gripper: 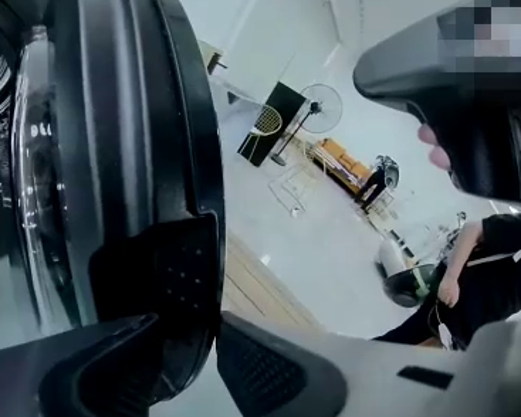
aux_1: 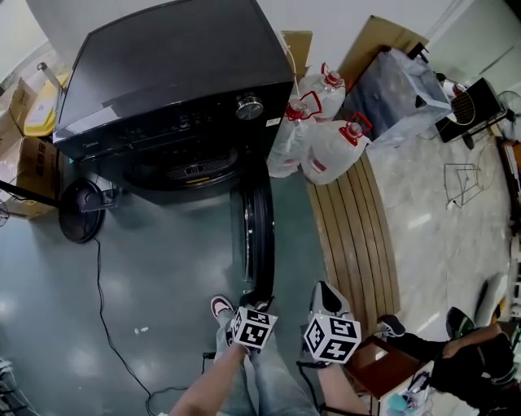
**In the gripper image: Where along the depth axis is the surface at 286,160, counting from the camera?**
3.83m.

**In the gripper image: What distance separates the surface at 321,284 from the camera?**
1.85m.

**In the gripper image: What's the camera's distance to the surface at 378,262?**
3.31m.

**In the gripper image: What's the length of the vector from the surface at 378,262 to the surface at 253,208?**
2.44m.

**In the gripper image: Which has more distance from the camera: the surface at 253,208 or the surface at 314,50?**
The surface at 314,50.

